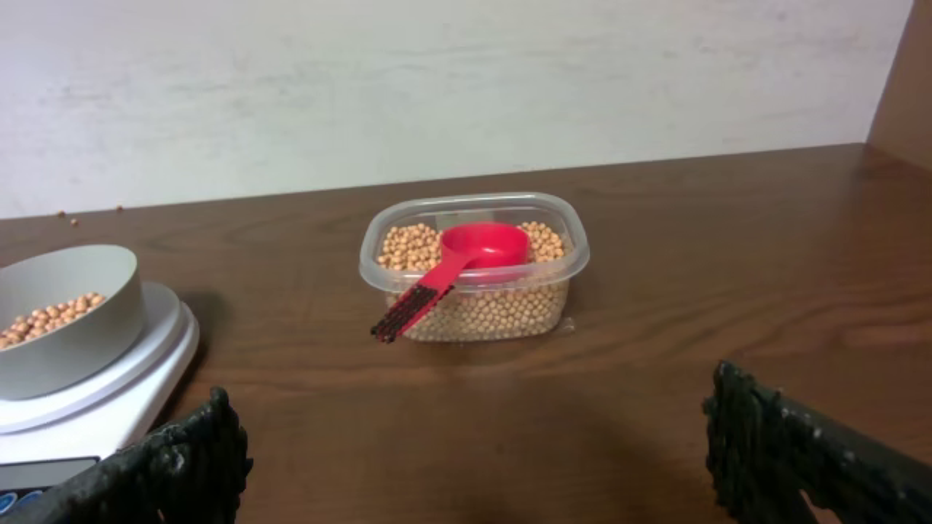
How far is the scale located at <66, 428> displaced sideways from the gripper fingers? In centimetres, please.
24.0 to the left
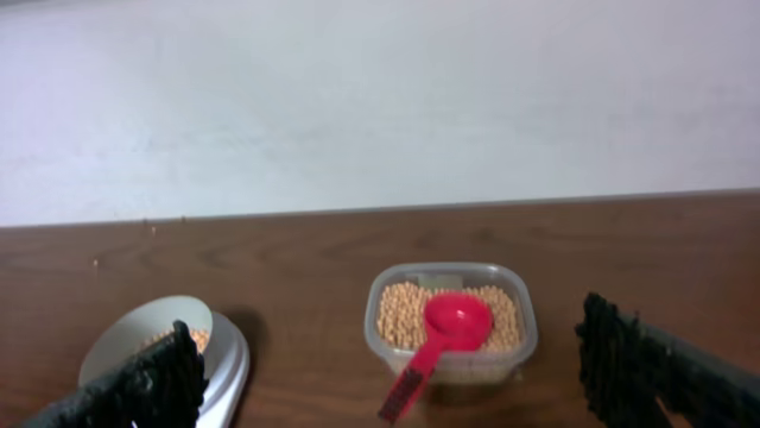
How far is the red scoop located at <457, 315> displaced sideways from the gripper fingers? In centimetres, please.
7.8 to the right
